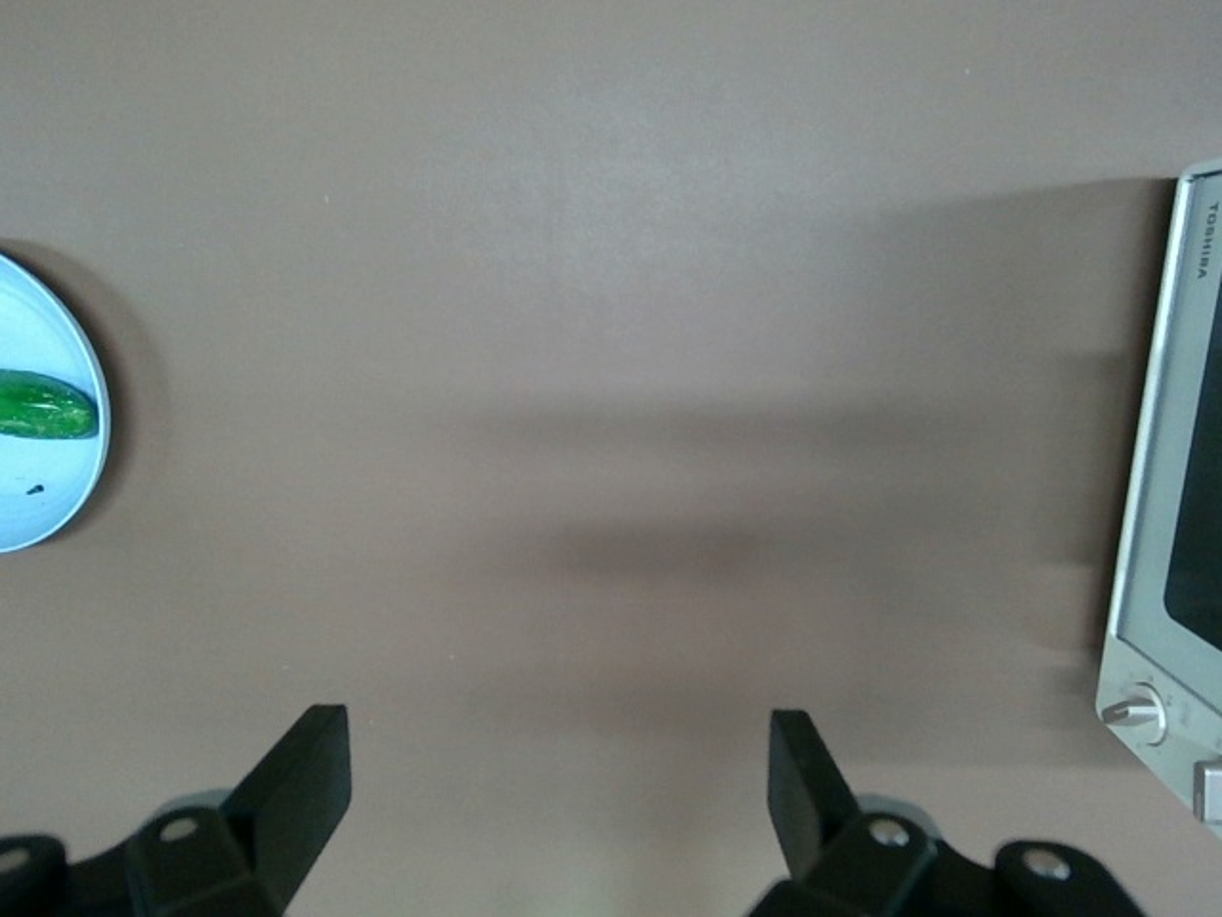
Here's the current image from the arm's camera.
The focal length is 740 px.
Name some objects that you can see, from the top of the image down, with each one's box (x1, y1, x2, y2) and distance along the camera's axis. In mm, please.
- silver microwave oven: [1096, 160, 1222, 837]; 447 mm
- light blue plate: [0, 256, 111, 552]; 542 mm
- green cucumber: [0, 369, 99, 439]; 498 mm

